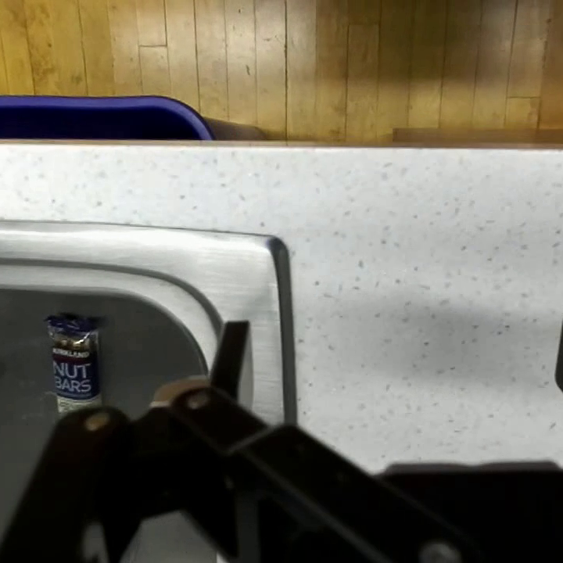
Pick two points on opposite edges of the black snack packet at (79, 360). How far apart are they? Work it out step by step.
Actual span ≈ 3.6 cm
Edge pixels: (52, 364), (98, 358)
Span in pixels = √((98 - 52)² + (364 - 358)²) = 46 px
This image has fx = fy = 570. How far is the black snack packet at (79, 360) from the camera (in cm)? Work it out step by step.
Depth = focal length · actual span / span in pixels = 570 · 3.6 / 46 = 44.6 cm
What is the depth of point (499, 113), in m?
1.040
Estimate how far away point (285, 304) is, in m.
0.290
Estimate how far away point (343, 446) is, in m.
0.312
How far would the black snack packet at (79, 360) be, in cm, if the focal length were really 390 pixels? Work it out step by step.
Depth = focal length · actual span / span in pixels = 390 · 3.6 / 46 = 30.5 cm
